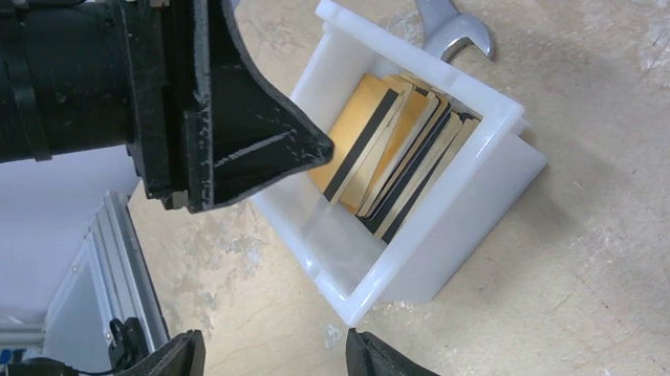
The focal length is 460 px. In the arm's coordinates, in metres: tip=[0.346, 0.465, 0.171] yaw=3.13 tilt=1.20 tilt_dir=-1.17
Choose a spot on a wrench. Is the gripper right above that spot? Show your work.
Wrench: at (454, 29)
Going straight down, the gripper lands at: (473, 324)
Gap right in the picture ≈ 0.007 m, ignoring height (the point only appears left of the landing spot because of the viewpoint)
Gap up in the picture ≈ 0.177 m
Picture right, in the arm's axes = (cos(yaw), sin(yaw)) = (cos(3.13), sin(3.13)) = (-1.000, 0.012)
Picture up, in the arm's axes = (-sin(yaw), cos(yaw)) = (-0.012, -1.000)
Move = gap right * picture right + gap up * picture up = 0.007 * (-1.000, 0.012) + 0.177 * (-0.012, -1.000) = (-0.009, -0.177) m
Goal = tip + move = (0.346, 0.465) + (-0.009, -0.177) = (0.337, 0.288) m
Length of the move = sqrt((-0.009)^2 + (-0.177)^2) = 0.177 m
Lined up (within 0.02 m)? 0.177 >= 0.02, so no
